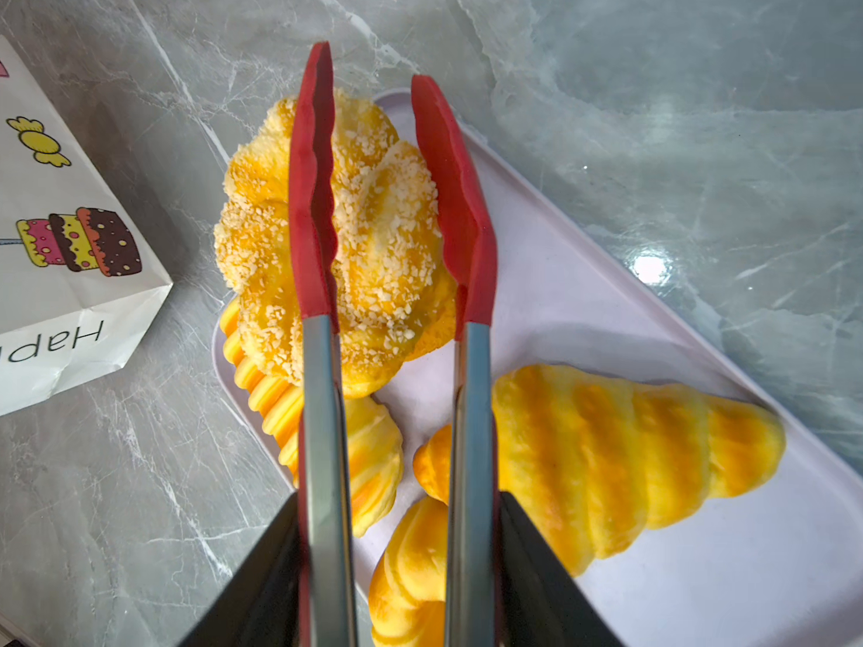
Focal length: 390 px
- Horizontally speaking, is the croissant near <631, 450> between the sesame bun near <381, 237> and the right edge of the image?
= yes
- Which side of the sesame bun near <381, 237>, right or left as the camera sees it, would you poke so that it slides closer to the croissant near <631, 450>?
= left
